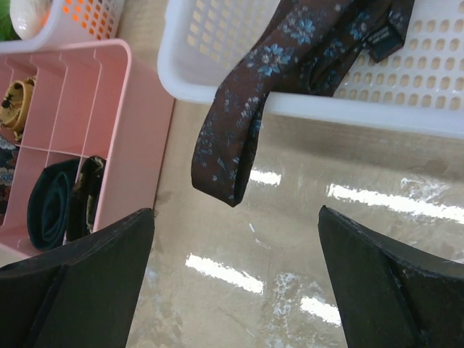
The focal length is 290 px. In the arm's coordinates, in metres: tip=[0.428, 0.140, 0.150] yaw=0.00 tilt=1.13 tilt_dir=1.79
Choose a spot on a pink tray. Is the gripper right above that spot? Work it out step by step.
Pink tray: pixel (100, 103)
Spot straight below the gripper: (296, 223)
Offset right in the image ≈ -0.194 m
Offset up in the image ≈ 0.132 m
Image right, in the arm's axes = (cos(yaw), sin(yaw)) = (cos(0.00), sin(0.00)) = (1.000, 0.000)
Image up, in the arm's axes = (-sin(yaw), cos(yaw)) = (0.000, 1.000)
Move = offset right * image right + offset up * image up = -0.194 * (1.000, 0.000) + 0.132 * (0.000, 1.000) = (-0.194, 0.132) m
Goal = tip + move = (0.428, 0.140) + (-0.194, 0.132) = (0.234, 0.272) m
Distance to move = sqrt((-0.194)^2 + 0.132^2) = 0.235 m
Lined up (within 0.02 m)? 0.235 >= 0.02, so no
